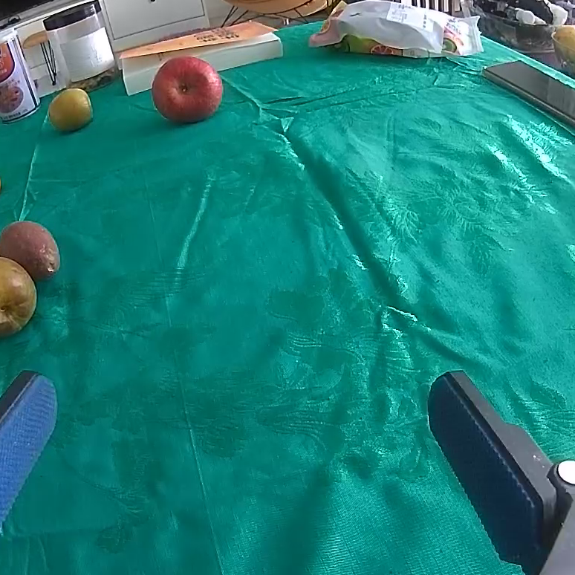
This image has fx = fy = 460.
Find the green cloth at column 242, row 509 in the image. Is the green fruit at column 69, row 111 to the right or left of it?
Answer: left
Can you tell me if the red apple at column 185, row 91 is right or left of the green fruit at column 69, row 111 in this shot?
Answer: right
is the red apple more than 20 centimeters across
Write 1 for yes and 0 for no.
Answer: 0
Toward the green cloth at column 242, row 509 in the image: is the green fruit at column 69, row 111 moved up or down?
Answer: down
